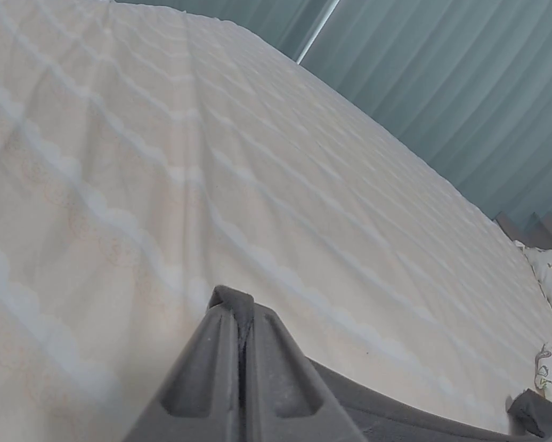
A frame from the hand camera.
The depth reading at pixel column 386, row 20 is 1020 millimeters.
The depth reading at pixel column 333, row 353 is 201 millimeters.
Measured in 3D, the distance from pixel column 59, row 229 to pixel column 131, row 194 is 58 millimeters.
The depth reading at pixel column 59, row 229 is 135 millimeters.
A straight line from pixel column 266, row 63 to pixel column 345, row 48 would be 698 millimeters long.
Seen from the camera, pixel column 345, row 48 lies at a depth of 1141 millimeters.
